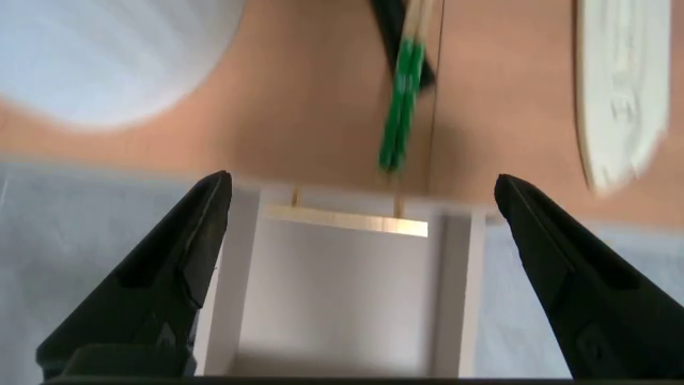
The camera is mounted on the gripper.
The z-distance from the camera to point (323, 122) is 207 mm.
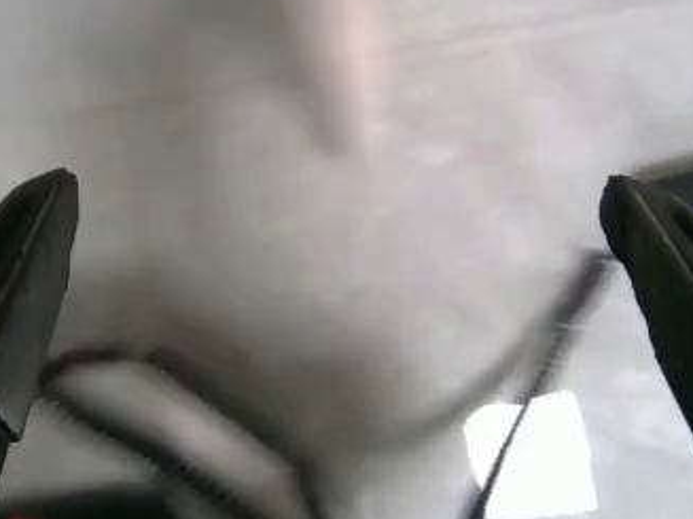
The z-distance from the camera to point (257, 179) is 781 mm.
